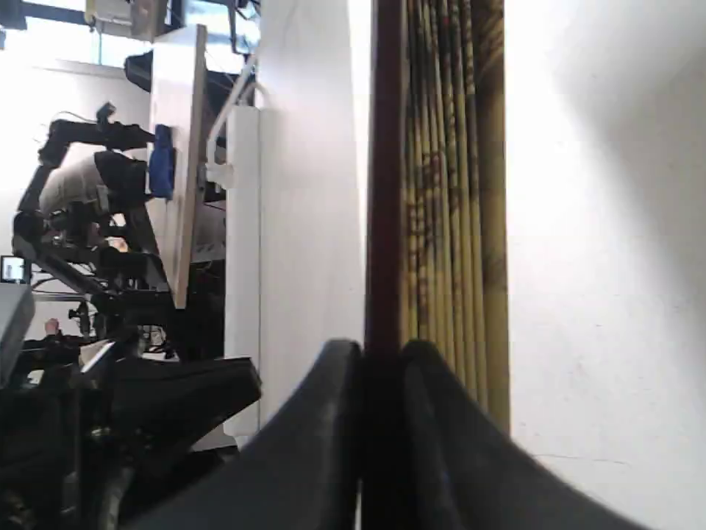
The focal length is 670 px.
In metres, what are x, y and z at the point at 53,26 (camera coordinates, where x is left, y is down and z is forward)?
(1.987, -1.582, 4.501)

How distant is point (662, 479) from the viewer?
0.247m

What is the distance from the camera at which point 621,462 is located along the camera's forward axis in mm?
266

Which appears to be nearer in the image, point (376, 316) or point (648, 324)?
point (376, 316)

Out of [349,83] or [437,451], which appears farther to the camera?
[349,83]

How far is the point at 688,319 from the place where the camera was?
23.3 centimetres

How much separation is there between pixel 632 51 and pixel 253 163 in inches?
25.51

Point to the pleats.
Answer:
[454,184]

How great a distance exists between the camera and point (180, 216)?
1811 millimetres

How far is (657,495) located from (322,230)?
41.6 cm

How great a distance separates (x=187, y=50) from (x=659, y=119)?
1789mm

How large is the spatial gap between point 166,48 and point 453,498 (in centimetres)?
249.7

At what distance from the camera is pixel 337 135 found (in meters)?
0.588

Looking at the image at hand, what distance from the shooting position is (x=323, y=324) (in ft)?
2.007

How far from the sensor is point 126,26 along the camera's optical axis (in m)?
3.386

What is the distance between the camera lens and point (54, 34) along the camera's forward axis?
176.88 inches

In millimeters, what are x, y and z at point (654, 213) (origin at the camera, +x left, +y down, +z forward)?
(-113, -19, 247)

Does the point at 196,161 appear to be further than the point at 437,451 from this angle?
Yes
